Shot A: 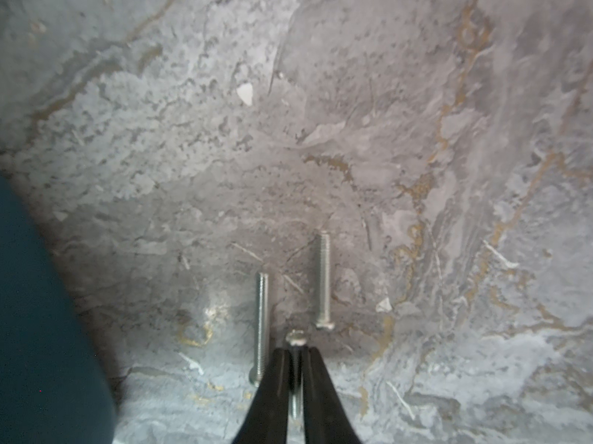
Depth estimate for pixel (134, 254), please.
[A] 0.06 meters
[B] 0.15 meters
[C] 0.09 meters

C

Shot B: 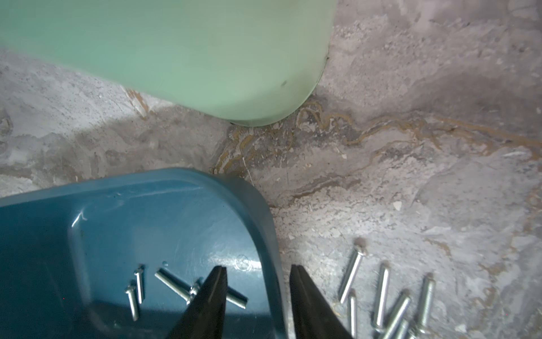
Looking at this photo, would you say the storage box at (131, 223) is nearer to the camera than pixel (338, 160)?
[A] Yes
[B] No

B

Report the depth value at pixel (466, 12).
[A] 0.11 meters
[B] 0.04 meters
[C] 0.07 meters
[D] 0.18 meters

A

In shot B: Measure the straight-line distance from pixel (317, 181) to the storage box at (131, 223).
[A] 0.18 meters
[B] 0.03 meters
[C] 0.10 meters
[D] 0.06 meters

A

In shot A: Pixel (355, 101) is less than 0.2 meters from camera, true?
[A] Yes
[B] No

A

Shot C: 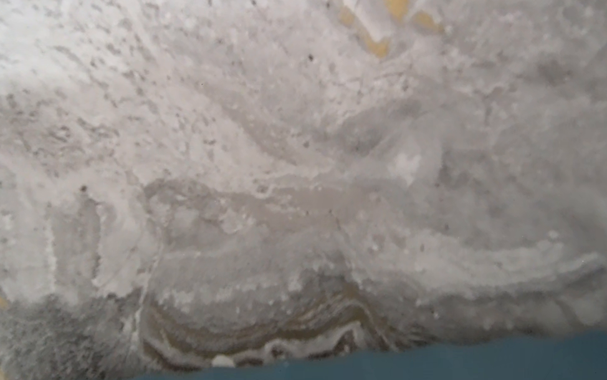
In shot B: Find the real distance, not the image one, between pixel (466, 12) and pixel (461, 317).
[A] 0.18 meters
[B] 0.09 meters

A

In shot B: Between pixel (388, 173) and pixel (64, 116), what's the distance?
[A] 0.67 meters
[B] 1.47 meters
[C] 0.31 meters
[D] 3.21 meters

C

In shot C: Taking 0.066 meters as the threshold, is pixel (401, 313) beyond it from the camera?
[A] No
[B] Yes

B

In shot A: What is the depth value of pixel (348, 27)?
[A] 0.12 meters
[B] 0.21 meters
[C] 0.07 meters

C

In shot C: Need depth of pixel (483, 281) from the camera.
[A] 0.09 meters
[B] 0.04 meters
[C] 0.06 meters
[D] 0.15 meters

A

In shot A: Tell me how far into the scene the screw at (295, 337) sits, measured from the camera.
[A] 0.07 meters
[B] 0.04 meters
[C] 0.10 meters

C

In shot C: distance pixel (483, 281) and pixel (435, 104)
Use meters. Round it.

0.04 meters

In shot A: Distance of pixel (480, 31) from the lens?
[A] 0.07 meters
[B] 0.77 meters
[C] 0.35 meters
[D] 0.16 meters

A

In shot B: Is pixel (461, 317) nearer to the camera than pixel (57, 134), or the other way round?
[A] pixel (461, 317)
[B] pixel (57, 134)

A

